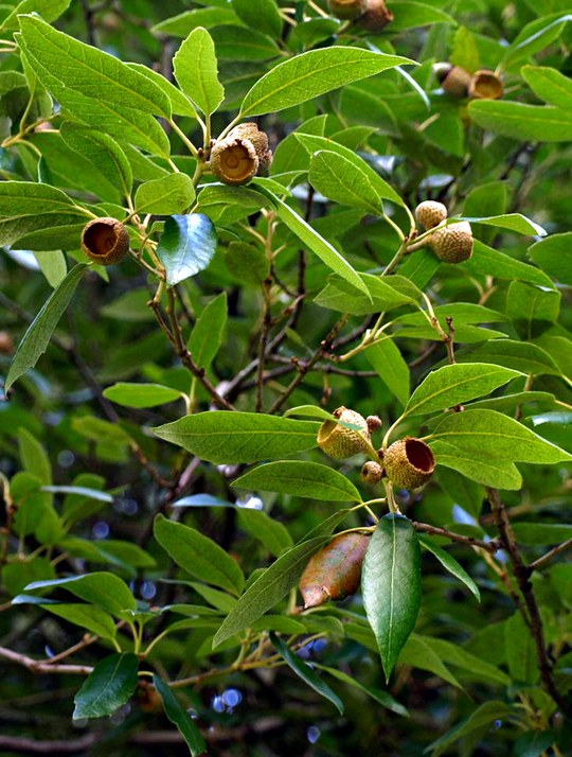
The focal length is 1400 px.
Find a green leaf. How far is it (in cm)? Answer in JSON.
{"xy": [313, 76], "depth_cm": 42.7}
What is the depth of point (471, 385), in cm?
43.1
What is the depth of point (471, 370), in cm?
42.7
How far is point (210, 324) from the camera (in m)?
0.557
